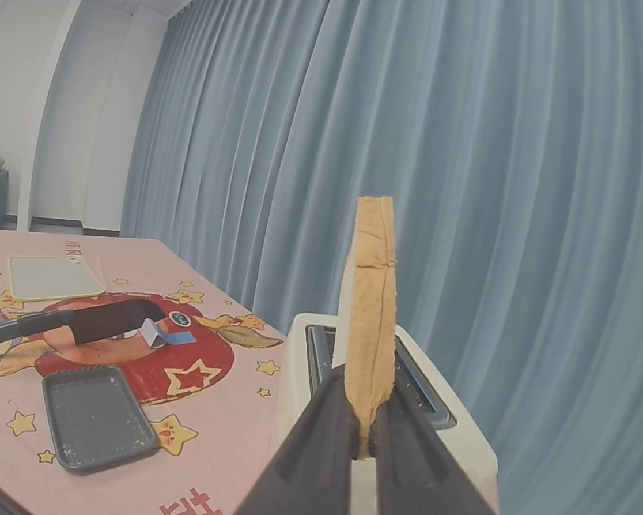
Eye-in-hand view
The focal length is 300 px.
### Find the depth of the spot at pixel <206, 304>. Roughly is fine.
Around 67 cm.

### I want to know how far the spot at pixel <249, 185> is from the camera. Roughly is fine.
That's 150 cm.

### Guess how far the spot at pixel <234, 122> is from the lens. Roughly is fine.
Estimated at 166 cm.

### Report the depth value at the spot at pixel <106, 153>. Roughly is fine.
It's 318 cm away.

### So how far is the spot at pixel <234, 122> from the spot at pixel <201, 43>? Roughly is fine.
The distance is about 129 cm.

### 100 cm — is the spot at pixel <201, 43> closer than that to the camera?
no

### How far is the spot at pixel <131, 324> away from the spot at pixel <249, 185>? Roughly is fine.
Close to 114 cm.

### Report the depth value at the spot at pixel <131, 324>. Roughly is fine.
I'd say 47 cm.

